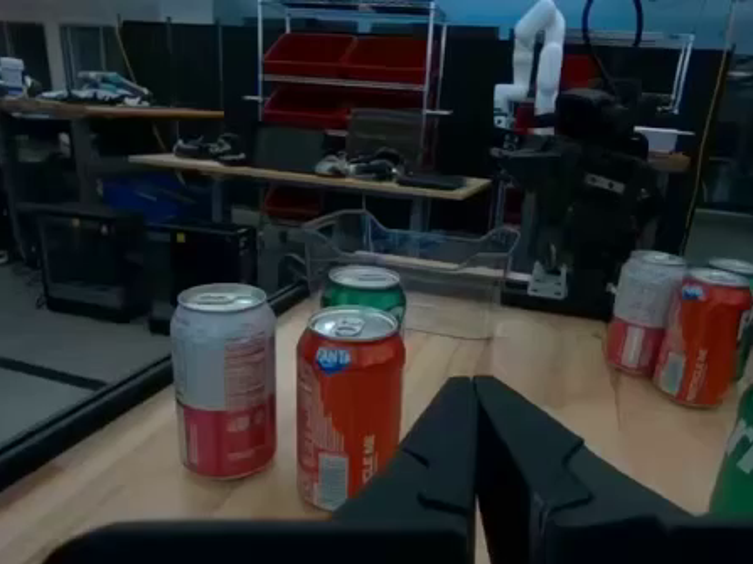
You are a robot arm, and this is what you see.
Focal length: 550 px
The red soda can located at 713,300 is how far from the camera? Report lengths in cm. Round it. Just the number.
48
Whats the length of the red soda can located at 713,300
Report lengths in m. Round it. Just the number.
0.13
